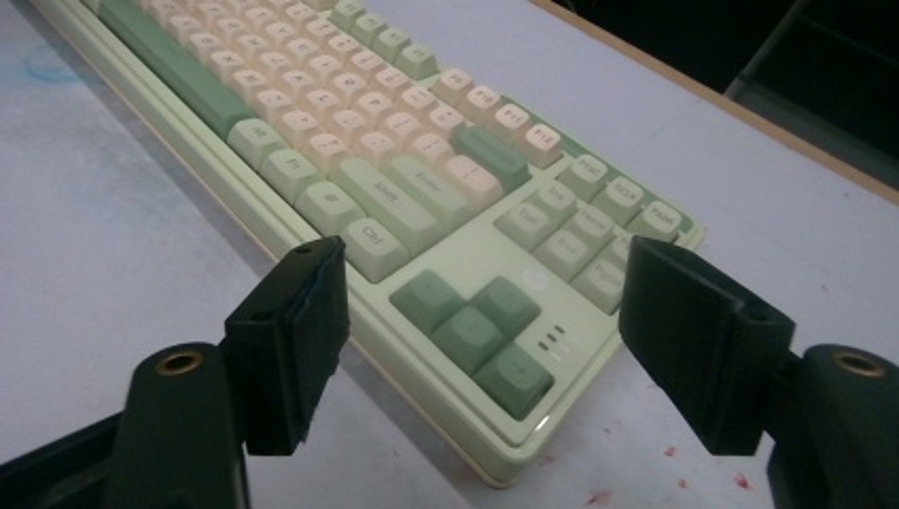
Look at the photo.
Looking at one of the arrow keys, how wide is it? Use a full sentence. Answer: One of the arrow keys has a width of 0.018 m.
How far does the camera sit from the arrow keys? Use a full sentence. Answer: The camera is separated from the arrow keys by 0.148 m.
